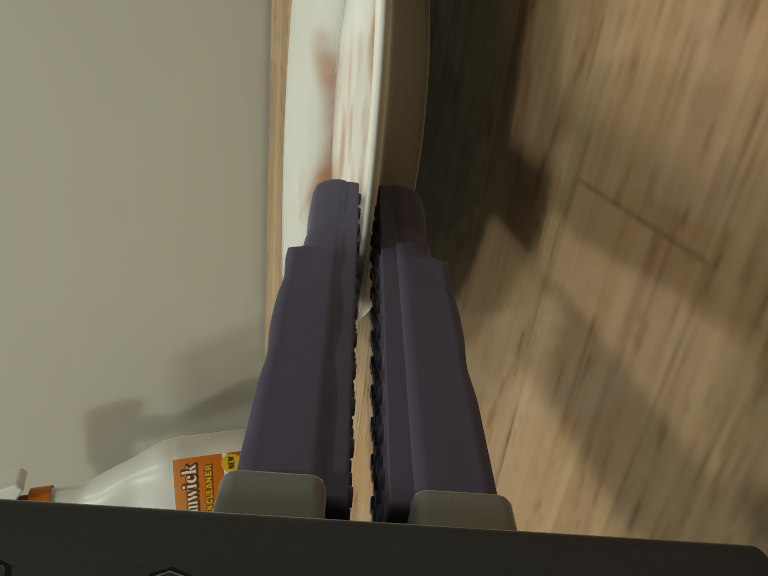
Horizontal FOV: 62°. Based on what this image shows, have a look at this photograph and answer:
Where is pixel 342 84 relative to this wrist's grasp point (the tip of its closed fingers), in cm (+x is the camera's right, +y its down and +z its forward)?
(-1.4, -7.1, 11.7)

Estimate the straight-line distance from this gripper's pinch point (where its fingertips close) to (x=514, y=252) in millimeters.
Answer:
42

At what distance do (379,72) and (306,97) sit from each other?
21.0cm

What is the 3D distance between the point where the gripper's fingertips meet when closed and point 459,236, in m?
0.049

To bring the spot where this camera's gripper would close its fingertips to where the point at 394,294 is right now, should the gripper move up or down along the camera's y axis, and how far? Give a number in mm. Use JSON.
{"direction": "down", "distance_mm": 21}

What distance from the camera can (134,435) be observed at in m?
0.705

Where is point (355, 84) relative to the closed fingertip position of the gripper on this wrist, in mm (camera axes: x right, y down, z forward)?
(-6, -61, 85)

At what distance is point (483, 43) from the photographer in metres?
0.183

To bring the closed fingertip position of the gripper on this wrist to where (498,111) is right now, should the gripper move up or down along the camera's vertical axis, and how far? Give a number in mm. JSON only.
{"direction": "up", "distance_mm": 29}

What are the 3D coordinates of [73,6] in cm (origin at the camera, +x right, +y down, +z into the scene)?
(-23.9, -21.6, 49.1)

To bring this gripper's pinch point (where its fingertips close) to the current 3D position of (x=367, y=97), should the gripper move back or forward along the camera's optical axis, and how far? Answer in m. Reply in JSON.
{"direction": "forward", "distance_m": 0.060}

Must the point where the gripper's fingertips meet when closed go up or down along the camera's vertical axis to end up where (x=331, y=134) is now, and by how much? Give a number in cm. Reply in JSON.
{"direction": "up", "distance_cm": 5.5}

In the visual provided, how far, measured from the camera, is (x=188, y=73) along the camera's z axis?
1.766 ft

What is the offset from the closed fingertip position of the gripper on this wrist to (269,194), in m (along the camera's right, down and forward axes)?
(-0.102, -0.068, 0.430)

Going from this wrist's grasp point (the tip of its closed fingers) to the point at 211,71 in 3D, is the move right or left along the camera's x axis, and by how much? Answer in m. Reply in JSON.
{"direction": "left", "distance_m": 0.142}

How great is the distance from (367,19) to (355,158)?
5.0cm

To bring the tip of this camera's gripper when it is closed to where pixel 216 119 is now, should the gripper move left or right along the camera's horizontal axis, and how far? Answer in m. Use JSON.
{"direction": "left", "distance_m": 0.143}

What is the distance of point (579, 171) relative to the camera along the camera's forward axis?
0.144 metres

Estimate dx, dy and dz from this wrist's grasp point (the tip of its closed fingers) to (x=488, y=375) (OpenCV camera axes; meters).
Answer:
(0.036, 0.046, 0.025)
